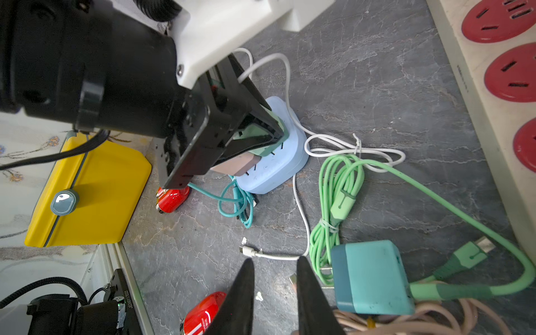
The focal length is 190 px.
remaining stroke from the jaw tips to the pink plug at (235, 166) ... 11.2 cm
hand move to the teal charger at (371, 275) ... right 6.5 cm / down 3.0 cm / forward 1.8 cm
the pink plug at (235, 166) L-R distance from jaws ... left 3.9 cm
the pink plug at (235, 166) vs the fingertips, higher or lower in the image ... higher
